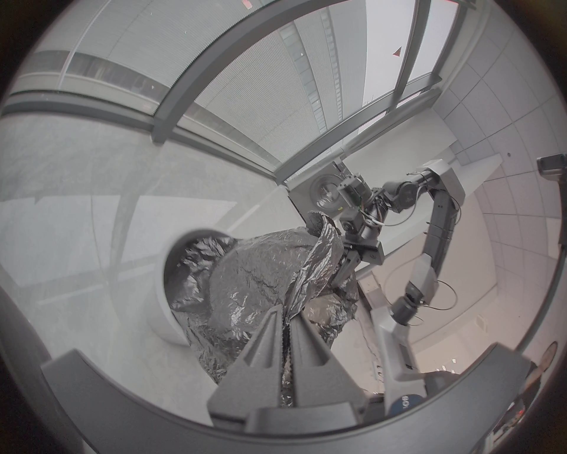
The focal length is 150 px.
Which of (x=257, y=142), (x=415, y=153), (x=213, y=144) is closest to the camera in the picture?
(x=213, y=144)

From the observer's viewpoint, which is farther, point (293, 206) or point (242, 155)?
point (293, 206)

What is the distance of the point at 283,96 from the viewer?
86.1cm

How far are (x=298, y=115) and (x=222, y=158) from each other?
2.408ft

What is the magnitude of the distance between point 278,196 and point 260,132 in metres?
0.740

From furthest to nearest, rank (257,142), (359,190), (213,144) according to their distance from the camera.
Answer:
(257,142)
(213,144)
(359,190)

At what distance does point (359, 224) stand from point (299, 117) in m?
1.308

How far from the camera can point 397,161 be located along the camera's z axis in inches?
66.53

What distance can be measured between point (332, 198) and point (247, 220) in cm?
131.0

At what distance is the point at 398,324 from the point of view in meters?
0.349

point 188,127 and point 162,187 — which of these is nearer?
point 162,187

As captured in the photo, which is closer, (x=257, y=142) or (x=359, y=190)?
(x=359, y=190)

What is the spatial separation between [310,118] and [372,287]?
2533mm

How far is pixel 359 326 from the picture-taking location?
4.993 ft

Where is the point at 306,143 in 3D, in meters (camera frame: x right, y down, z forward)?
(0.263, -0.972, 1.644)

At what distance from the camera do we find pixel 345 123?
1494 millimetres

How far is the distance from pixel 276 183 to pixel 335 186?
745 millimetres

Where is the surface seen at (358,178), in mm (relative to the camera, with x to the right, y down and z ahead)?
(149, -98, 279)

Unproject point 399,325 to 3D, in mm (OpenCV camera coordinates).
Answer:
(353, 300, 348)

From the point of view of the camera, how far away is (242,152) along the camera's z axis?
1229 millimetres

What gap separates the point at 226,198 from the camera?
83.4 centimetres

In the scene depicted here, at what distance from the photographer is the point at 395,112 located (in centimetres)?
147.6

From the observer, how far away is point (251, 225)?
0.902m
